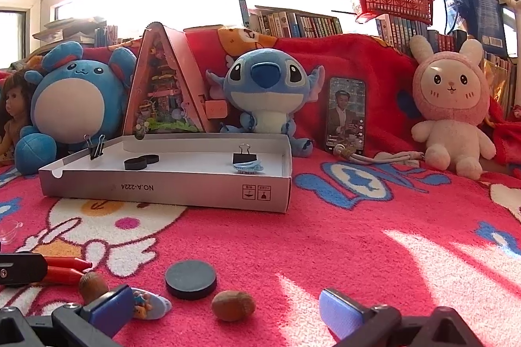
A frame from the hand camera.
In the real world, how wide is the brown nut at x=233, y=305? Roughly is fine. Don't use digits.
Twenty-five millimetres.
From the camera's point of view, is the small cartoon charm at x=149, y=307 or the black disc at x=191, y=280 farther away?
The black disc.
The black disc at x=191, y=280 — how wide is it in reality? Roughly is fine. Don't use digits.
Thirty-four millimetres.
